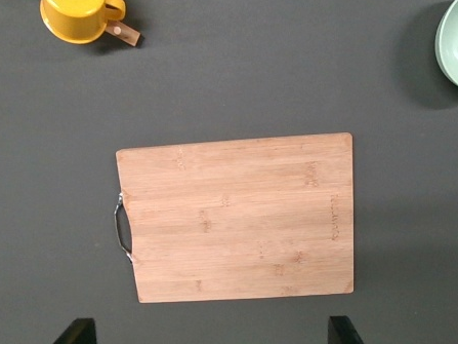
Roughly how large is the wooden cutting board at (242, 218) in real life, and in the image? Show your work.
Physical span ≈ 32.4 cm
Edges: (131, 225), (353, 212)
Span in pixels = √((353 - 131)² + (225 - 212)²) = 222 px
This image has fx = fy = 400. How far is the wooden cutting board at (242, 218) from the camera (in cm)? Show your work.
Depth = focal length · physical span / span in pixels = 400 · 32.4 / 222 = 58.4 cm
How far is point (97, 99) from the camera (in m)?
0.555
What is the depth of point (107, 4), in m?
0.455
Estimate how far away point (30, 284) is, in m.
0.629
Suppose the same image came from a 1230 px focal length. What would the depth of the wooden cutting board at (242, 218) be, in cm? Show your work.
Depth = focal length · physical span / span in pixels = 1230 · 32.4 / 222 = 179.5 cm
